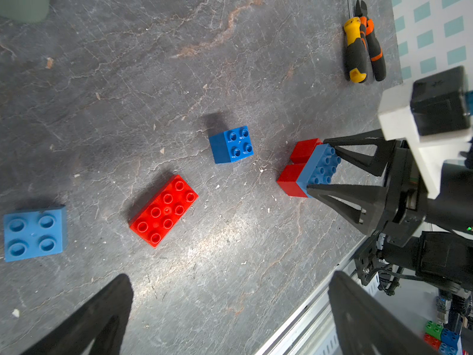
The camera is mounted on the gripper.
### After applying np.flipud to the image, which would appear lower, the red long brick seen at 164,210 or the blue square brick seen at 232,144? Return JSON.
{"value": "the blue square brick"}

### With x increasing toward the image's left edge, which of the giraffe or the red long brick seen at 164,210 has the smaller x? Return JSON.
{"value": "the giraffe"}

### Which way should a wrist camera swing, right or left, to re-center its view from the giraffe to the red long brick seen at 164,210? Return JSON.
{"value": "left"}

